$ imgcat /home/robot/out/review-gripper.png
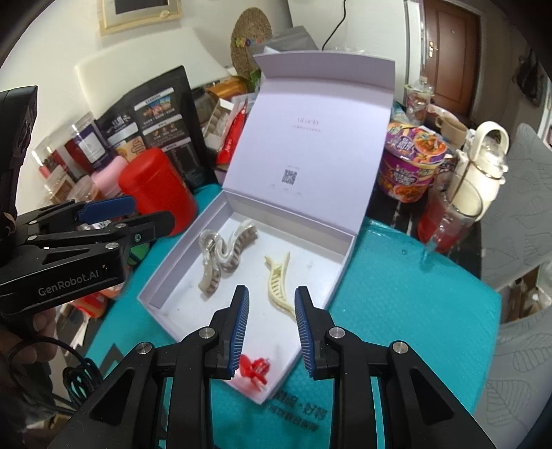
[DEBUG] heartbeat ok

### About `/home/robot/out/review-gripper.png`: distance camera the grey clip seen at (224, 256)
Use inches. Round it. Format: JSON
{"answer_in": 12}

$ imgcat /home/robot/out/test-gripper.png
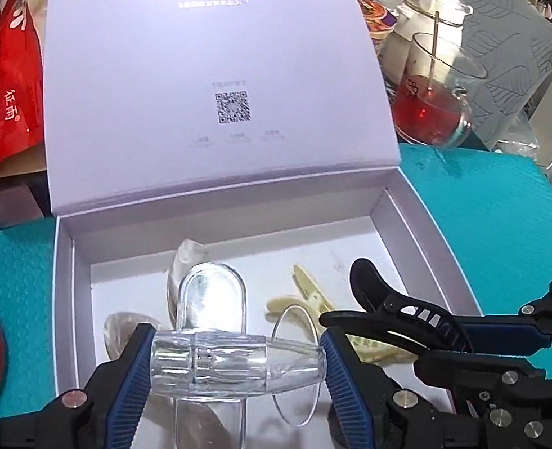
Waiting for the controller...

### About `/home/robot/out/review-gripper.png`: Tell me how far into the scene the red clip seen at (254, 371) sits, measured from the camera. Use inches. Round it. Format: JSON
{"answer_in": 8}

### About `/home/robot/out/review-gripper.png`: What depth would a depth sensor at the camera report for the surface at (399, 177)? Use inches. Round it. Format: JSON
{"answer_in": 12}

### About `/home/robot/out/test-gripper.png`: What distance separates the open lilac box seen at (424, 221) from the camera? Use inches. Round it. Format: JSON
{"answer_in": 8}

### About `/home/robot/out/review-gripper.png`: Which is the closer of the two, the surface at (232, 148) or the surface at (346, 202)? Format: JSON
{"answer": "surface at (346, 202)"}

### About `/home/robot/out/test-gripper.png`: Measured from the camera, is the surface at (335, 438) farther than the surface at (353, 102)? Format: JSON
{"answer": false}

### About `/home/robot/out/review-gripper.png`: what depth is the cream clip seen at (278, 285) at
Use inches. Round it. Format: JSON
{"answer_in": 11}

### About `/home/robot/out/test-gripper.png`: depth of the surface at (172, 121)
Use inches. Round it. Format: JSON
{"answer_in": 7}

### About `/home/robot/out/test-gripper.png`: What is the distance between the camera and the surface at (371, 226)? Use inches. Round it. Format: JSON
{"answer_in": 10}

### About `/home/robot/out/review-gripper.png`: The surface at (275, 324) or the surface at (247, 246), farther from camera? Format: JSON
{"answer": "surface at (247, 246)"}

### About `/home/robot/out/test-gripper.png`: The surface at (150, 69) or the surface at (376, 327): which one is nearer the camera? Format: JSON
{"answer": "surface at (376, 327)"}

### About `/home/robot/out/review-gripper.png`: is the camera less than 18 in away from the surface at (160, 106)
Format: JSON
{"answer": true}

